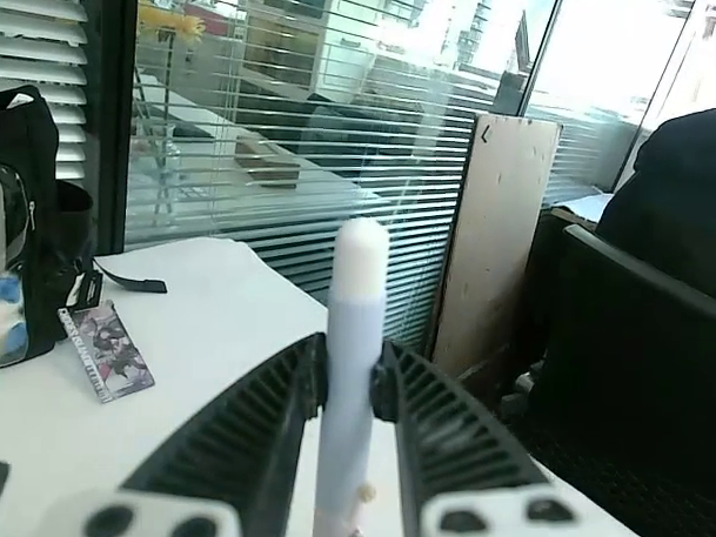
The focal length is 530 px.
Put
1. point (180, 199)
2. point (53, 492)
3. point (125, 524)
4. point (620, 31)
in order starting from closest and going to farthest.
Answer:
1. point (125, 524)
2. point (53, 492)
3. point (180, 199)
4. point (620, 31)

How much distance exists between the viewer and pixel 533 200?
53.54 inches

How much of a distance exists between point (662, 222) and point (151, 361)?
65.1 cm

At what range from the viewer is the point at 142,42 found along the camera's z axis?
2.119 feet

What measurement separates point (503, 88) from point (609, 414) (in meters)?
0.778

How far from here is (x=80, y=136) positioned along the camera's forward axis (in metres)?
0.639

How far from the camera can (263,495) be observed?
8.3 cm

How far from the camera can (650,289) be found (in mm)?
554

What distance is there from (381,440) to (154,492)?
1.428 ft

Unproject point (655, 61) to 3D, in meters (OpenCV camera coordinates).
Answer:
(0.943, -0.656, 1.656)

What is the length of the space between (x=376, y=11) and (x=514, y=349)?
1.138 meters

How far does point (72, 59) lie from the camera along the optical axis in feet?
1.958

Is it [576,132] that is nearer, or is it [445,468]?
[445,468]

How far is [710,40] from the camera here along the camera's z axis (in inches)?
63.46

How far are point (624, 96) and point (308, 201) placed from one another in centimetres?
119.1

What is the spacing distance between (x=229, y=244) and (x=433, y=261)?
624mm

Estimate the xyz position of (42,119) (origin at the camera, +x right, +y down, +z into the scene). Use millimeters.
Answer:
(-260, -123, 445)

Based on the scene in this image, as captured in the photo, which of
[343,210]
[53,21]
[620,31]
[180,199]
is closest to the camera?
[53,21]

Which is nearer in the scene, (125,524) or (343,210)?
(125,524)

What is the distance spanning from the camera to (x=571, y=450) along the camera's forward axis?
29.59 inches

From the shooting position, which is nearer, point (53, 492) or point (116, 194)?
point (53, 492)

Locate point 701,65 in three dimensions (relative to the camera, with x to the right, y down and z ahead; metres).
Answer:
(1.089, -0.646, 1.650)

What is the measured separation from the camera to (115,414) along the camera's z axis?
0.459m
